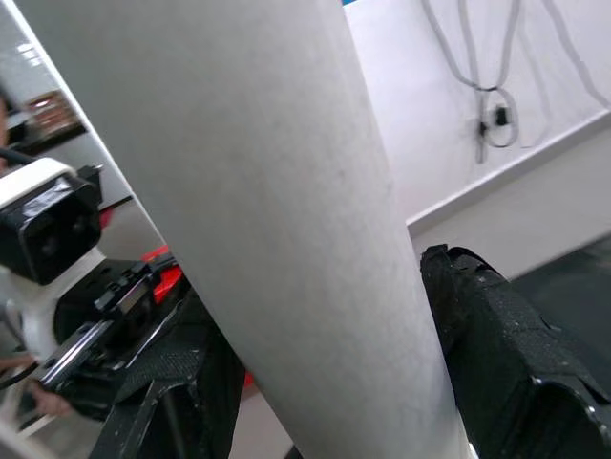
Which of pixel [74, 222] and pixel [500, 322] is at the front, depth-wise?
Answer: Pixel [500, 322].
camera to pixel [456, 310] distance pls
Answer: 7.2 cm.
Which is at less depth: pixel [415, 400] or pixel [128, 315]?
Answer: Pixel [415, 400].
What's the distance to pixel [60, 205] from the camera position?
Answer: 17.4 cm.
